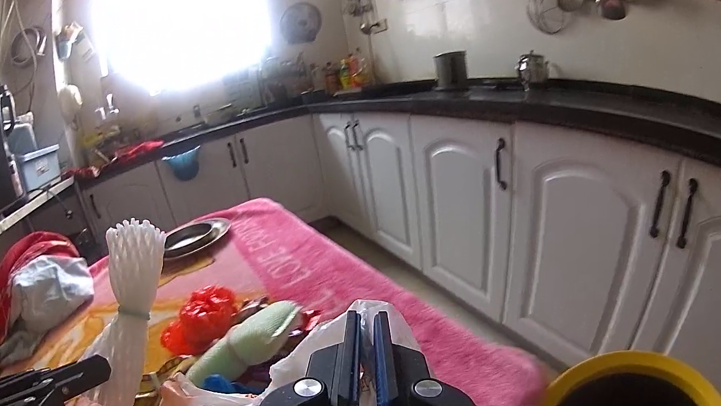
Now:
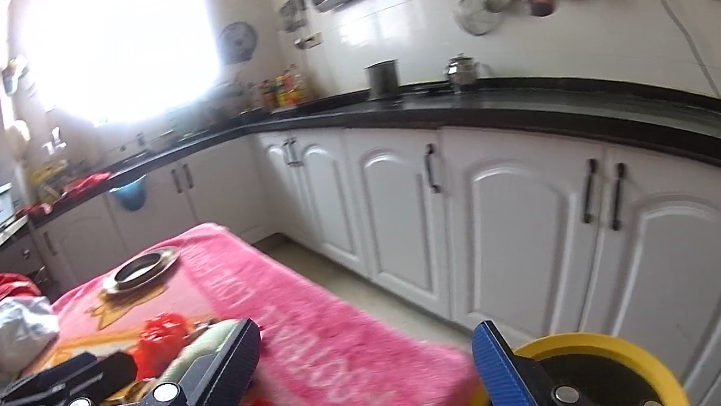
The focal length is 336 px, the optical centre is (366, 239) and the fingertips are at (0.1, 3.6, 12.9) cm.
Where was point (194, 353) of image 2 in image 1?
[245, 334]
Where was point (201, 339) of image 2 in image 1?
[252, 319]
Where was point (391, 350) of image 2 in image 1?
[460, 351]
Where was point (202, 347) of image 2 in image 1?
[255, 329]
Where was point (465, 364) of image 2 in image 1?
[536, 374]
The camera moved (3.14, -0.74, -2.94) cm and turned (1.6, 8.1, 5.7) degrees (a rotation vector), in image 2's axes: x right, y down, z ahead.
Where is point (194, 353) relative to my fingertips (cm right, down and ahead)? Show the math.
Same point in image 1: (245, 334)
Lens distortion: too large to triangulate
Depth by eye ≈ 26.6 cm
Right of the camera ≈ -15.8 cm
Down from the camera ≈ 10.4 cm
From the fingertips = (right, down, depth) - fingertips = (-15.8, 10.4, 26.6) - (0.1, 3.6, 12.9) = (-15.9, 6.8, 13.7) cm
Would the fingertips close on that exact spot? no
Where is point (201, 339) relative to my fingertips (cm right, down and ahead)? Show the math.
Same point in image 1: (252, 319)
Lens distortion: too large to triangulate
Depth by eye ≈ 27.2 cm
Right of the camera ≈ -15.2 cm
Down from the camera ≈ 9.2 cm
From the fingertips = (right, down, depth) - fingertips = (-15.2, 9.2, 27.2) - (0.1, 3.6, 12.9) = (-15.3, 5.6, 14.3) cm
Would the fingertips close on that exact spot? no
